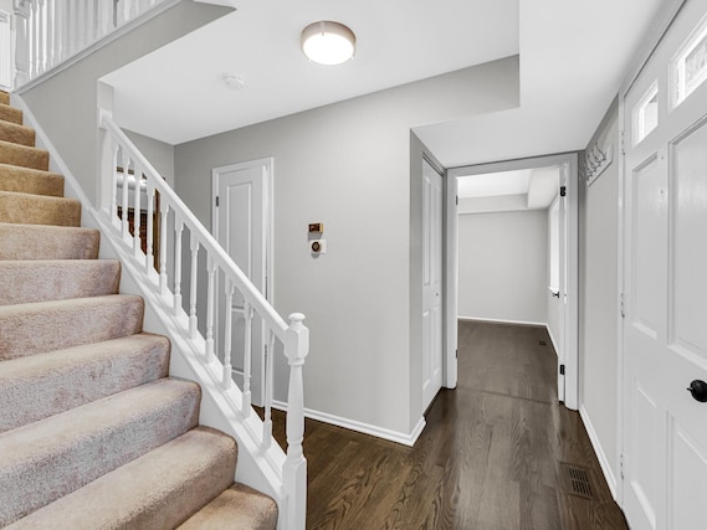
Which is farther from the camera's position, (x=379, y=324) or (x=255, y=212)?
(x=255, y=212)

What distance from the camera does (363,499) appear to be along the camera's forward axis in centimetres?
174

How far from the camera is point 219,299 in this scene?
311 centimetres

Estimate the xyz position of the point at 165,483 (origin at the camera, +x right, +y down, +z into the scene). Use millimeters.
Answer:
(-674, 788, 1197)

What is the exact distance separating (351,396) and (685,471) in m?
1.80

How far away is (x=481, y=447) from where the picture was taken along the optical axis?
86.5 inches

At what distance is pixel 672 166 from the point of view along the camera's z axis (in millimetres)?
1106

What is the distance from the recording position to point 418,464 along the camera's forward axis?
202cm

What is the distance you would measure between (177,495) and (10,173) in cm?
228

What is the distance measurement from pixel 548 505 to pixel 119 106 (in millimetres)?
3827

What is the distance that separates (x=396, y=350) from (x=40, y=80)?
11.1ft

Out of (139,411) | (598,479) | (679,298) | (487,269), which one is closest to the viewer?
(679,298)

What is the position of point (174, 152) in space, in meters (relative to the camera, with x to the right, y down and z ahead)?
(-1.83, -1.16, 3.40)

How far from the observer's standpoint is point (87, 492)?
1.15 meters

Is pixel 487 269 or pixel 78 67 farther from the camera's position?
pixel 487 269

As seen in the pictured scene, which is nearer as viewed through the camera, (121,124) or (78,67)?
(78,67)

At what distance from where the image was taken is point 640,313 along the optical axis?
1408 millimetres

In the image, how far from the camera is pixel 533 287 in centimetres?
625

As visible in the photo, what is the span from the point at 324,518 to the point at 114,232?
209cm

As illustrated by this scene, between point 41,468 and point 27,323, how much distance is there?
26.9 inches

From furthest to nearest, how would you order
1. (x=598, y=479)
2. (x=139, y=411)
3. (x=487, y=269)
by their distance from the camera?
(x=487, y=269) > (x=598, y=479) > (x=139, y=411)

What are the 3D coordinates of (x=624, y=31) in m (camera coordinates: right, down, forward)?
(1.07, -0.92, 1.27)

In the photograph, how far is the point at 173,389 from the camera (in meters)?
1.56
